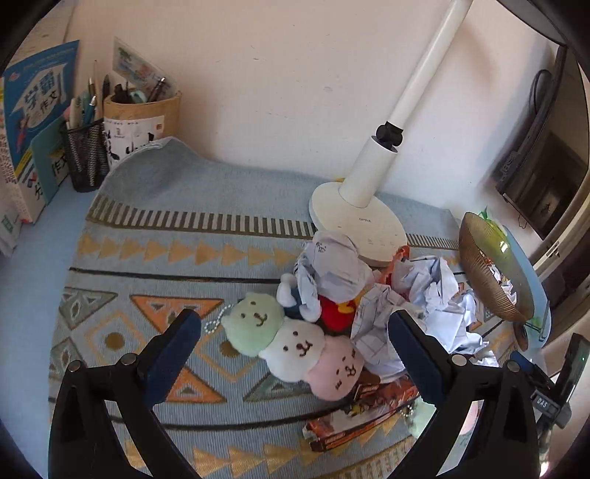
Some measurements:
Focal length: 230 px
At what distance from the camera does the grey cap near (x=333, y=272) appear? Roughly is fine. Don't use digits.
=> One hundred forty-seven millimetres.
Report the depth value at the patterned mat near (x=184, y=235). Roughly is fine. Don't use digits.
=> Two hundred eighteen millimetres.
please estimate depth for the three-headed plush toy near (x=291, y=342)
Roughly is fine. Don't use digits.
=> One hundred fifty millimetres.
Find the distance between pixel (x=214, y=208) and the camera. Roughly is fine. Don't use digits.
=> Two hundred fifty-six millimetres.
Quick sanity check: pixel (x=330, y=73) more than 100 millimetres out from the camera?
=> Yes.
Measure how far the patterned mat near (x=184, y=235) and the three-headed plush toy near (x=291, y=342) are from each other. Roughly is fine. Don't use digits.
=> One hundred fifty-three millimetres.
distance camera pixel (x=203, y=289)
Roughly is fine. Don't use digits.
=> One hundred eighty-nine millimetres.
